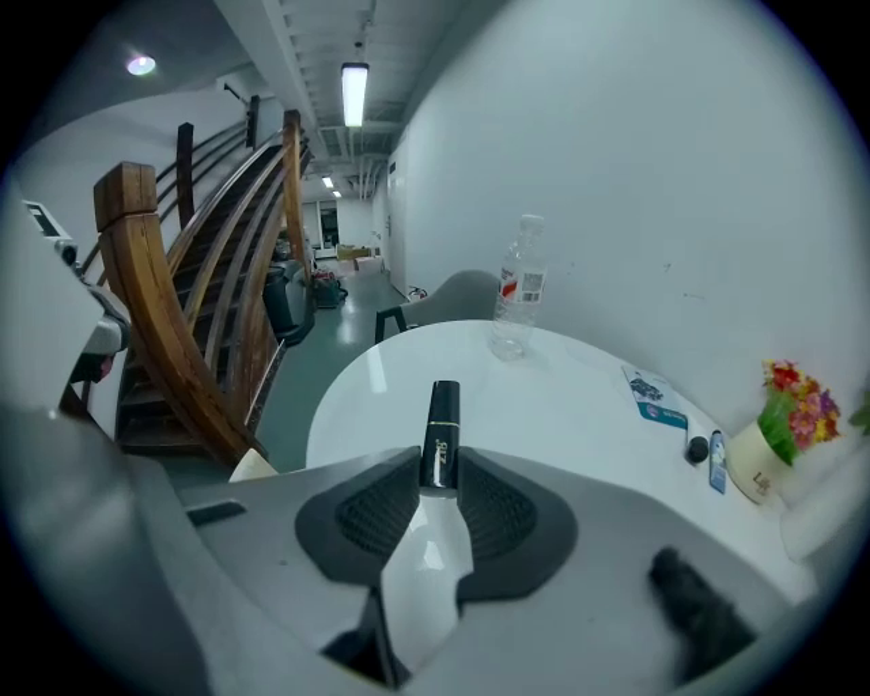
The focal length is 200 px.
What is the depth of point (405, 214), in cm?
202.2
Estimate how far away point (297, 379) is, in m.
1.35
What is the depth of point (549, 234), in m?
0.53
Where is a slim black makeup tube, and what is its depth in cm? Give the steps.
Position in the image: (441, 427)
Endpoints: (426, 434), (459, 436)
Apparent size = √((459 − 426)² + (436 − 434)²) = 33 px
True size ≈ 2.0 cm
Depth = focal length × true size ÷ apparent size = 200 × 2.0 ÷ 33 = 12.1 cm
